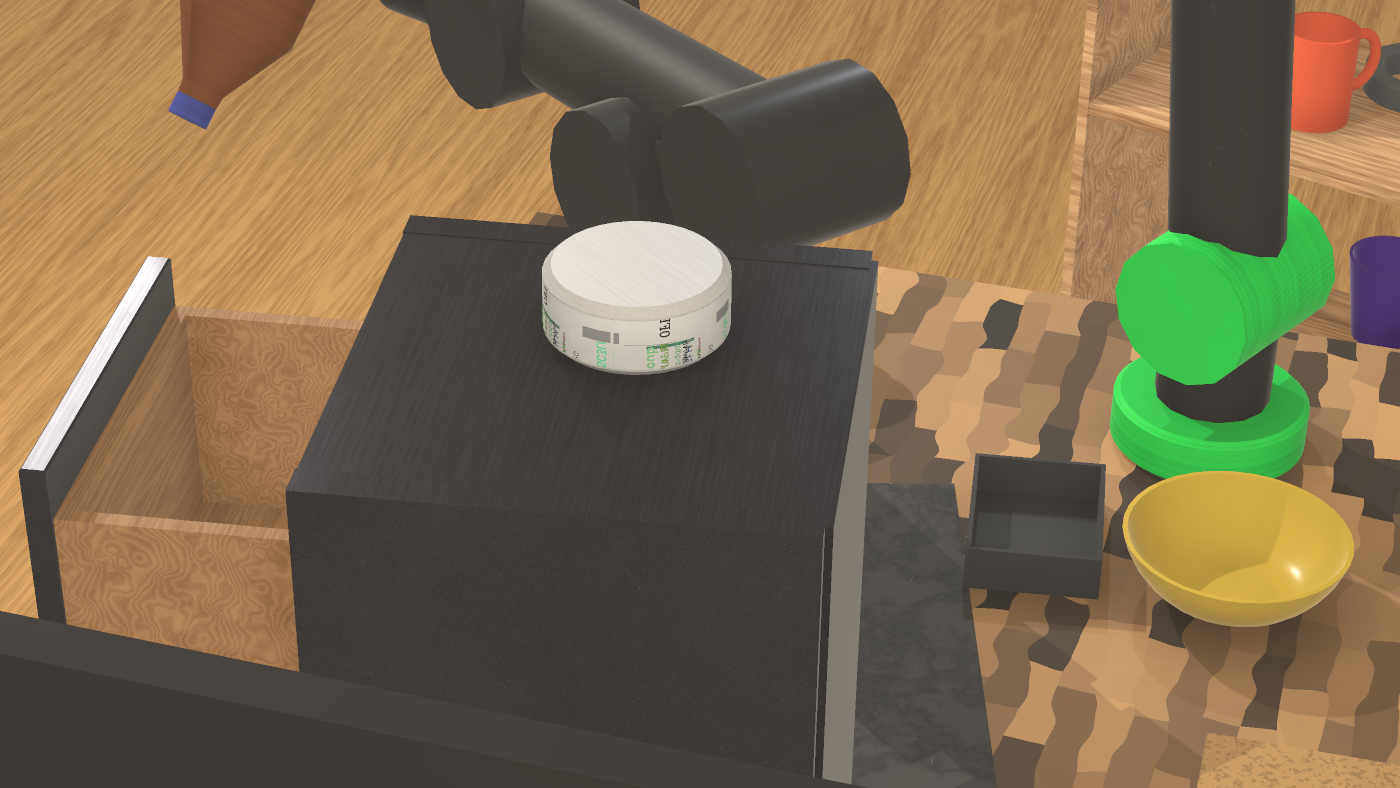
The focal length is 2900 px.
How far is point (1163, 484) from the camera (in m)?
1.734
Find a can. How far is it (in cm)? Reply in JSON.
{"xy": [636, 297], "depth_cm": 127.2}
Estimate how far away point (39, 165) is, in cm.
369.3
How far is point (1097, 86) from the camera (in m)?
2.649
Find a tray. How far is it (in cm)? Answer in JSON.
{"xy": [1035, 526], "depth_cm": 176.3}
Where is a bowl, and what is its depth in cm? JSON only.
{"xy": [1237, 546], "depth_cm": 174.1}
